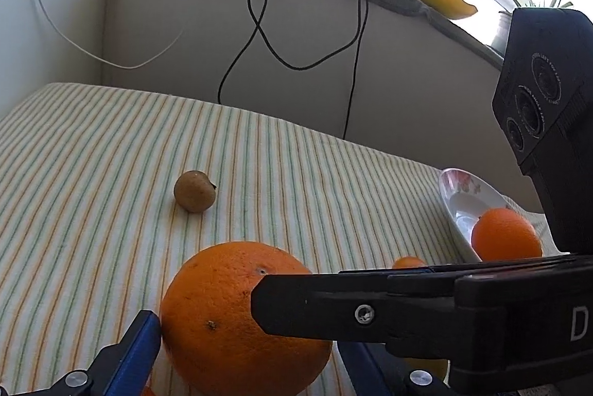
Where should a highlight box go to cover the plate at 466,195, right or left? right
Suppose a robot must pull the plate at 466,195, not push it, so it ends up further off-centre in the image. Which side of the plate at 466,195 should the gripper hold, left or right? right
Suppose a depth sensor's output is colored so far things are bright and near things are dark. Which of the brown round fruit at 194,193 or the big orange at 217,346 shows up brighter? the brown round fruit
